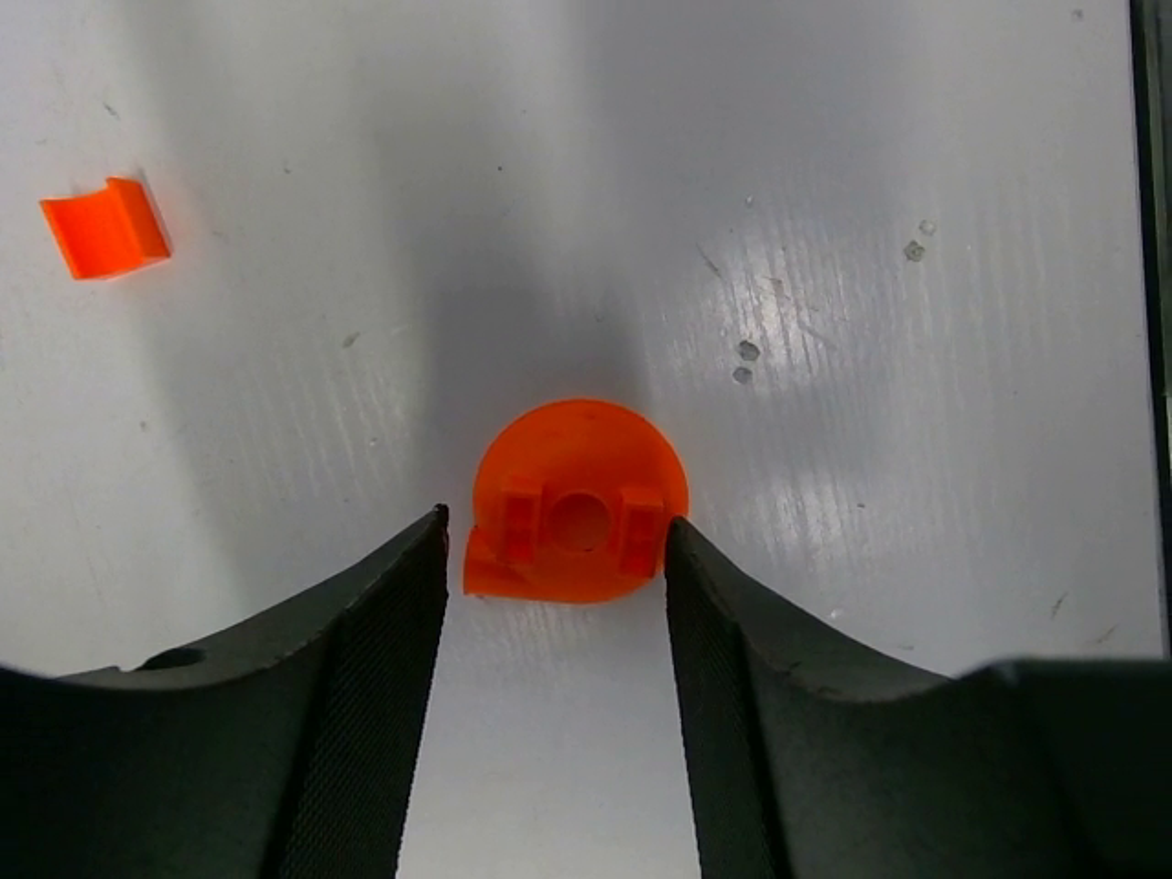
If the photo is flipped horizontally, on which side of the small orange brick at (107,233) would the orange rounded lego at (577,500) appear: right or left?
left
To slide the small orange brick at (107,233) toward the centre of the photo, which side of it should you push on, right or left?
left
